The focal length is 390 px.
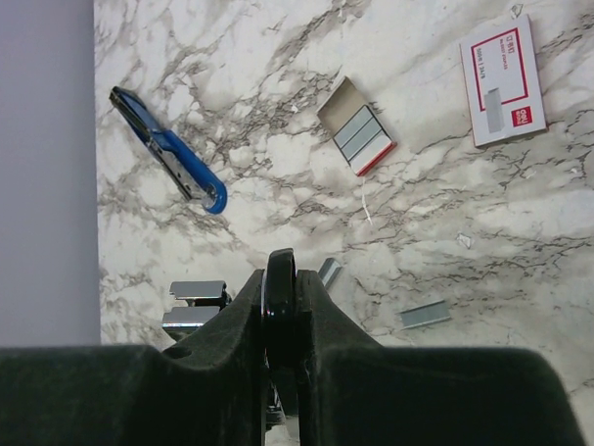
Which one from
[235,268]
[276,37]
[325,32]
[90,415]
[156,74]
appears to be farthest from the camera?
[156,74]

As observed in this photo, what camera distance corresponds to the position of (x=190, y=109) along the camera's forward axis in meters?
0.47

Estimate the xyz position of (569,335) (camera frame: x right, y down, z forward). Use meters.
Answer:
(0.155, 0.064, 0.214)

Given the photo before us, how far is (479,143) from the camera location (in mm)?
237

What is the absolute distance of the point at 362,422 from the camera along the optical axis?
0.03 metres

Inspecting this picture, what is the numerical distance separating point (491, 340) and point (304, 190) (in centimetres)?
18.9

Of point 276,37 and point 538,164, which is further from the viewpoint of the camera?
point 276,37

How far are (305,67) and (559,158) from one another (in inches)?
8.56

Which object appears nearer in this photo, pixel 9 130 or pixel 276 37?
pixel 276 37

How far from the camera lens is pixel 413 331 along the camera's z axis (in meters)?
0.28

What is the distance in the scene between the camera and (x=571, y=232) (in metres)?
0.21

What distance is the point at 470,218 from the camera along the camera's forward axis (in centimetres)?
25.1

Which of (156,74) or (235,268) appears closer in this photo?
(235,268)

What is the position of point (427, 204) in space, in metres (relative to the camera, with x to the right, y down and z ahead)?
(0.092, -0.013, 0.271)

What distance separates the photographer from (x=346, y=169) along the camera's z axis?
0.32 m

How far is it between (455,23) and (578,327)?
205 millimetres

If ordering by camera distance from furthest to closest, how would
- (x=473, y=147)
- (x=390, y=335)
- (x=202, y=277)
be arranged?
1. (x=202, y=277)
2. (x=390, y=335)
3. (x=473, y=147)

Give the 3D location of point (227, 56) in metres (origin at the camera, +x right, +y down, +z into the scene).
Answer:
(-0.076, -0.181, 0.422)

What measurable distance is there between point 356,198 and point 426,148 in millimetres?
67

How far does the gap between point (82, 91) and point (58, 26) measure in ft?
0.36

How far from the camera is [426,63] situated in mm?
271

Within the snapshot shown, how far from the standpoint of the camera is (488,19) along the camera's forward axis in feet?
0.80

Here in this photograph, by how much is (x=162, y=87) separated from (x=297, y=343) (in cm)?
49.3
